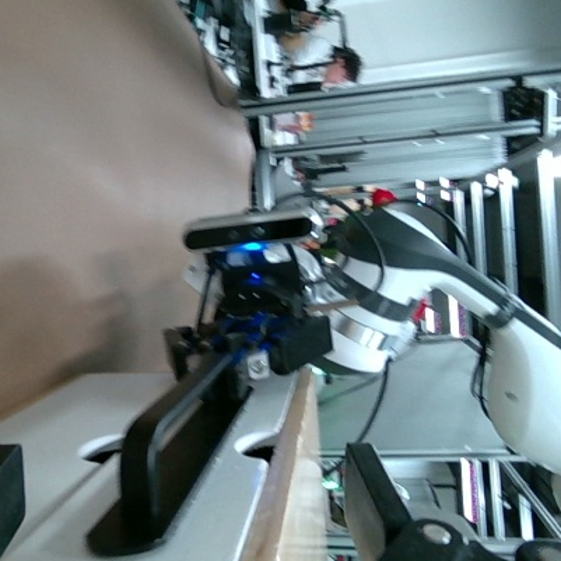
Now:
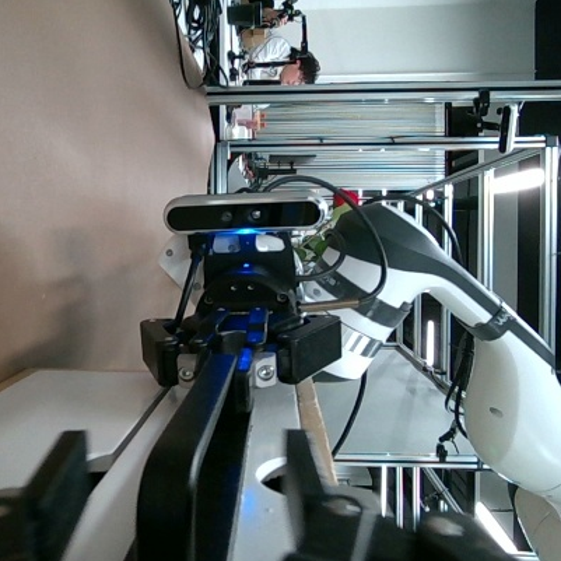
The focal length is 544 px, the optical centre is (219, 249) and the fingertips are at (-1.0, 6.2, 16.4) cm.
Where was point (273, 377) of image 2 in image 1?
[265, 369]
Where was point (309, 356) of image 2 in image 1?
[298, 351]
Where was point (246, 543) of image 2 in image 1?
[210, 488]
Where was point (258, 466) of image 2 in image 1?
[238, 438]
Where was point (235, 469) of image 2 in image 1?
[216, 440]
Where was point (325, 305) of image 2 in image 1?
[334, 305]
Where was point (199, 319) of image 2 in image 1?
[214, 323]
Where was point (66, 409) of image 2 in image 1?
[103, 404]
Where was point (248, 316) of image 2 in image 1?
[251, 320]
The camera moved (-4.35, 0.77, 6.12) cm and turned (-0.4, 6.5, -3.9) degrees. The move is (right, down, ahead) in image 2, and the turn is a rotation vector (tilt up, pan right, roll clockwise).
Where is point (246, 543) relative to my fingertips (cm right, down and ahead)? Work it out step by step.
Same point in image 1: (210, 488)
Lens distortion: small
Corrected for the turn = (210, 488) rotated by (0.4, -6.5, 3.9) degrees = (132, 483)
Disparity in x = 132 − 246 = -114 px
Pixels from centre = 132 − 219 = -87 px
Depth = (focal length × move right − pixels from centre × move ahead) ÷ disparity = (544 × (-4.35) − (-87) × 6.12) ÷ (-114) = (-2366.4 − (-532.44)) ÷ (-114) = -1833.96 ÷ (-114) = 16.1 cm
Right of the camera = (x − centre x) × depth ÷ focal length = (246 − 219) × 16.1 ÷ 544 = 0.8 cm
Down from the camera = (y − centre y) × depth ÷ focal length = (543 − 249) × 16.1 ÷ 544 = 8.7 cm
Offset = (right, down, depth) − fingertips = (0.8, 8.7, 16.1) − (-1.0, 6.2, 16.4) = (1.8, 2.5, -0.3) cm
Would closing now pinch that exact spot? no
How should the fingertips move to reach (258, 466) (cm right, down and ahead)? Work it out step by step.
Same point in image 1: (238, 438)
Lens distortion: small
Corrected for the turn = (238, 438) rotated by (0.4, -6.5, 3.9) degrees = (163, 433)
Disparity in x = 163 − 258 = -95 px
Pixels from centre = 163 − 219 = -56 px
Depth = (focal length × move right − pixels from centre × move ahead) ÷ disparity = (544 × (-4.35) − (-56) × 6.12) ÷ (-95) = (-2366.4 − (-342.72)) ÷ (-95) = -2023.68 ÷ (-95) = 21.3 cm
Right of the camera = (x − centre x) × depth ÷ focal length = (258 − 219) × 21.3 ÷ 544 = 1.5 cm
Down from the camera = (y − centre y) × depth ÷ focal length = (466 − 249) × 21.3 ÷ 544 = 8.5 cm
Offset = (right, down, depth) − fingertips = (1.5, 8.5, 21.3) − (-1.0, 6.2, 16.4) = (2.5, 2.3, 4.9) cm
Would closing now pinch that exact spot? no
